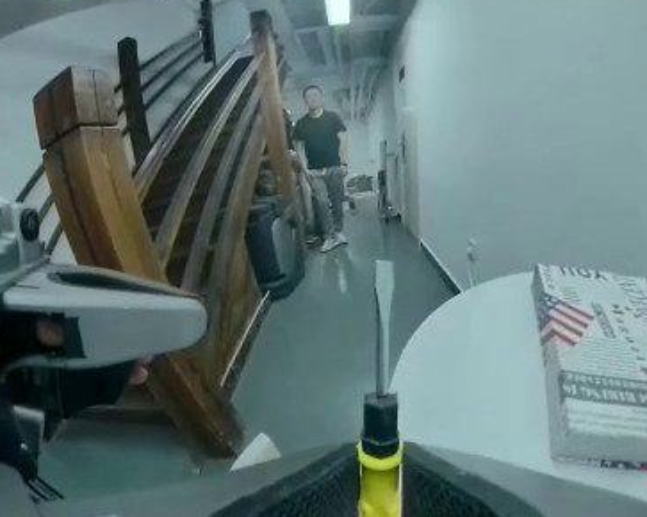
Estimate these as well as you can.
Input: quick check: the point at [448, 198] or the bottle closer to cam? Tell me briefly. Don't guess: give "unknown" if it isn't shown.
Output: unknown
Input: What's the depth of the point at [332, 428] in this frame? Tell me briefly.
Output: Close to 93.1 centimetres.
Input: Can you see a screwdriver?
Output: yes
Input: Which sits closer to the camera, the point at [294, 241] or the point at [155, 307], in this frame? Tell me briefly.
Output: the point at [155, 307]
